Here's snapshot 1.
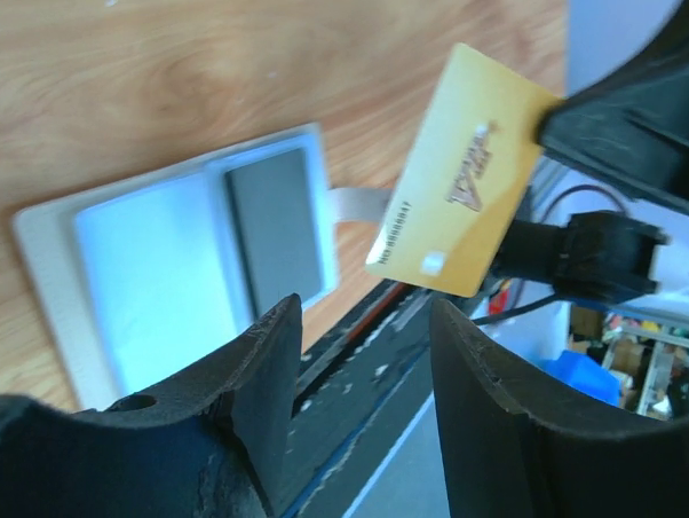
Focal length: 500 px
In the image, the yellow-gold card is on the right.
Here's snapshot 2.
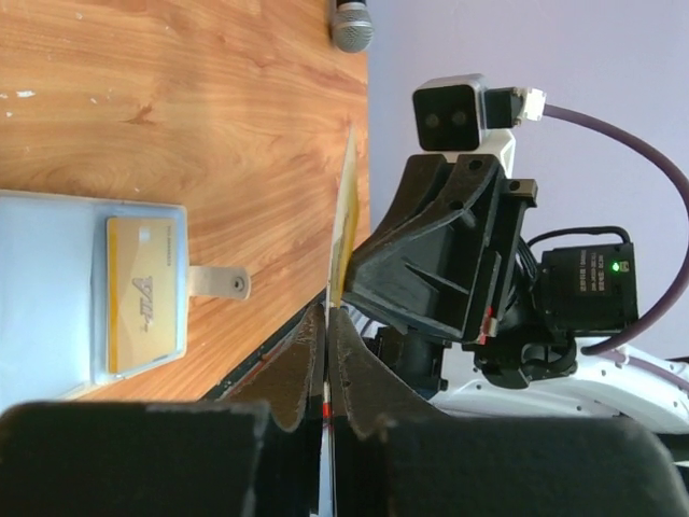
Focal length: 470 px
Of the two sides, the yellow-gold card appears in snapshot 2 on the left.
